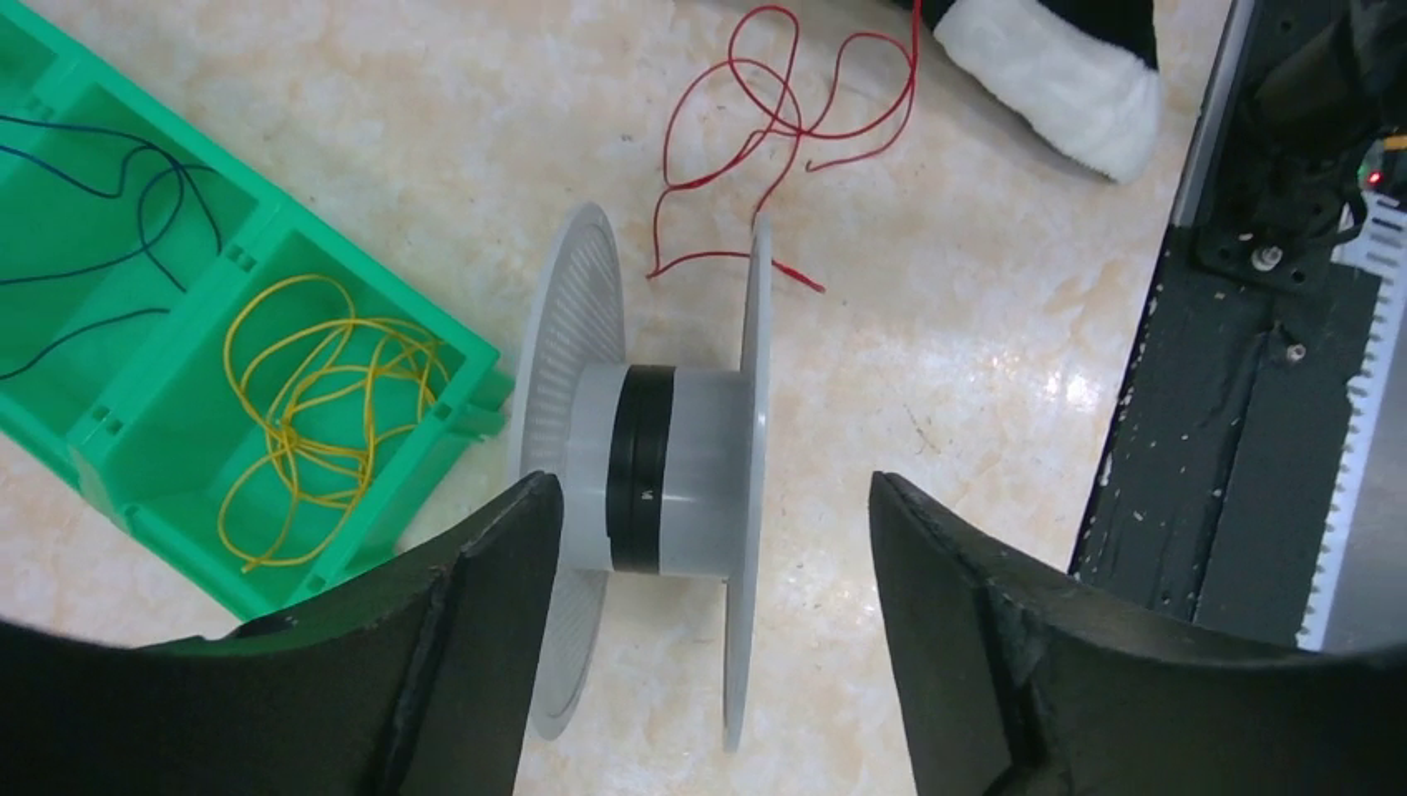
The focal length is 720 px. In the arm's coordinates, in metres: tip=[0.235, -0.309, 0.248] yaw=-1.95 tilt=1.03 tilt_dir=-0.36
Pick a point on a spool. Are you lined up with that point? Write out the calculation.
Spool: at (647, 431)
Where the gripper would land if it went straight down: (725, 501)
Offset right in the image ≈ -0.027 m
Offset up in the image ≈ 0.024 m
Image right, in the arm's axes = (cos(yaw), sin(yaw)) = (cos(-1.95), sin(-1.95)) = (-0.370, -0.929)
Image up, in the arm's axes = (-sin(yaw), cos(yaw)) = (0.929, -0.370)
Move = offset right × image right + offset up × image up = -0.027 × (-0.370, -0.929) + 0.024 × (0.929, -0.370) = (0.032, 0.016) m
Target = tip + move = (0.235, -0.309) + (0.032, 0.016) = (0.267, -0.293) m
Length of the move = √(0.032² + 0.016²) = 0.036 m
Lined up (within 0.02 m)? 0.036 ≥ 0.02, so no
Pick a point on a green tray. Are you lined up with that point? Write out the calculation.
Green tray: at (125, 413)
Where the gripper would land if it went straight down: (725, 501)
Offset right in the image ≈ -0.260 m
Offset up in the image ≈ 0.039 m
Image right, in the arm's axes = (cos(yaw), sin(yaw)) = (cos(-1.95), sin(-1.95)) = (-0.370, -0.929)
Image up, in the arm's axes = (-sin(yaw), cos(yaw)) = (0.929, -0.370)
Move = offset right × image right + offset up × image up = -0.260 × (-0.370, -0.929) + 0.039 × (0.929, -0.370) = (0.132, 0.227) m
Target = tip + move = (0.235, -0.309) + (0.132, 0.227) = (0.367, -0.082) m
Length of the move = √(0.132² + 0.227²) = 0.263 m
Lined up (within 0.02 m)? 0.263 ≥ 0.02, so no
